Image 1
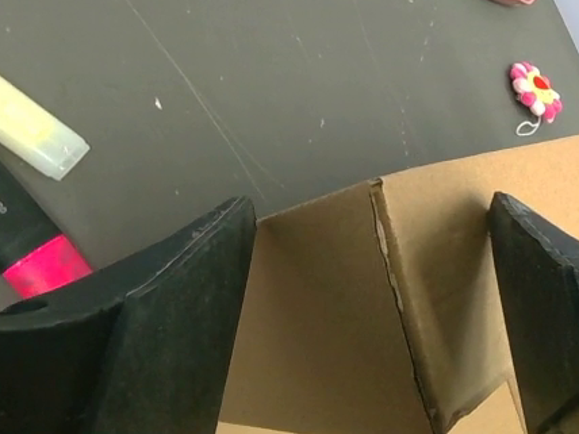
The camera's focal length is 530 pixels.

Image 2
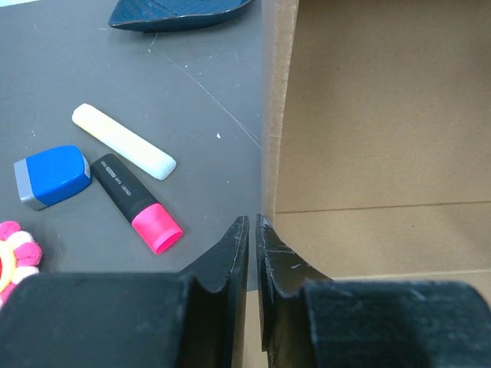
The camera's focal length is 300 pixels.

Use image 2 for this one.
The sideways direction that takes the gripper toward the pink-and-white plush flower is left.
